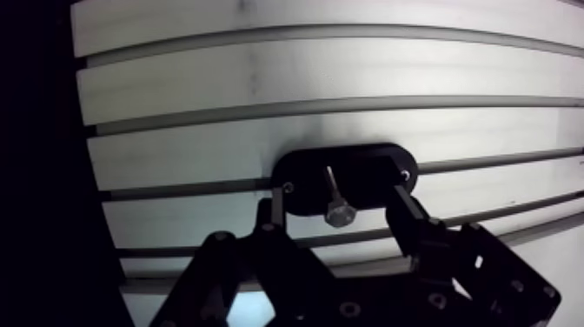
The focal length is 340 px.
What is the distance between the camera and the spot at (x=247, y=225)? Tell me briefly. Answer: The scene depth at the spot at (x=247, y=225) is 9.4 inches.
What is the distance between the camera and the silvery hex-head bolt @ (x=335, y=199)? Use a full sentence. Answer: The scene depth at the silvery hex-head bolt @ (x=335, y=199) is 7.3 inches.
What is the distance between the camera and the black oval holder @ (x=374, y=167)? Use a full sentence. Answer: The scene depth at the black oval holder @ (x=374, y=167) is 8.6 inches.
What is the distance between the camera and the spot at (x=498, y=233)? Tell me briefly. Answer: The scene depth at the spot at (x=498, y=233) is 10.1 inches.
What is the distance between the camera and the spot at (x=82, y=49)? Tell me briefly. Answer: The scene depth at the spot at (x=82, y=49) is 7.6 inches.
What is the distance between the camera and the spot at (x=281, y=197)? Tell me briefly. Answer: The scene depth at the spot at (x=281, y=197) is 6.5 inches.
